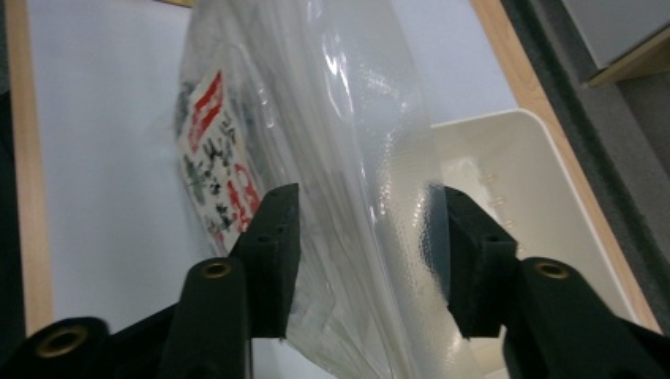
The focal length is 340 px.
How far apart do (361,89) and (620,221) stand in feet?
4.58

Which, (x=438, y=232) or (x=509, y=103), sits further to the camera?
(x=509, y=103)

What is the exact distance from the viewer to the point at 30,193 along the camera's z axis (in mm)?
287

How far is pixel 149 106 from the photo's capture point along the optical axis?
327mm

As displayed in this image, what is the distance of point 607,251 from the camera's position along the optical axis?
395 millimetres

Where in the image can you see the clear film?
[348,158]

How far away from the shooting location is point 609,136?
1.23m

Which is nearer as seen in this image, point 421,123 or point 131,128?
point 421,123

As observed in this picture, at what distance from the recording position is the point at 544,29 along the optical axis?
133.6 centimetres

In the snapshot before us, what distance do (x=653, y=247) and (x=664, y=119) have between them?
0.54 metres

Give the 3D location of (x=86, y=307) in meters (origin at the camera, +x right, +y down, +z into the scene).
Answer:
(-0.196, 0.094, 0.269)

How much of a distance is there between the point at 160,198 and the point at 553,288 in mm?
311

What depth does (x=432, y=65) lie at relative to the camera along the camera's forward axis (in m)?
0.41

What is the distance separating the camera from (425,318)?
0.294 ft

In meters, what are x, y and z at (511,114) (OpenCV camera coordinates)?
(0.150, -0.063, 0.291)

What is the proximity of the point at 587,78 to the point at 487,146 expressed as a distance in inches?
50.34

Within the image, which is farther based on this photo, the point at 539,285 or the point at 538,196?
the point at 538,196

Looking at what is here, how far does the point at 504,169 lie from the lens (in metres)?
0.34
